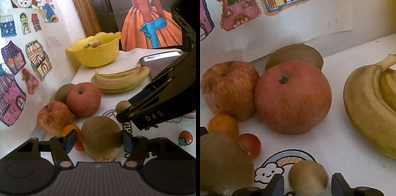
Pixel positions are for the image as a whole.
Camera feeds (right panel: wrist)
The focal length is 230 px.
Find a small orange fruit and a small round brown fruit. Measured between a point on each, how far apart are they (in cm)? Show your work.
Small orange fruit: at (224, 124), depth ~ 20.5 cm
Small round brown fruit: at (308, 178), depth ~ 14.2 cm
Offset in the image plane ~ 8.6 cm
Depth offset = 20.5 - 14.2 = 6.3 cm
Total distance = sqrt(offset in the image plane**2 + depth offset**2) = sqrt(8.6**2 + 6.3**2) = 10.7 cm
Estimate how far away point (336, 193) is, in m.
0.119
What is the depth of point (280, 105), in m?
0.188
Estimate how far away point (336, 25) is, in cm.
31.3
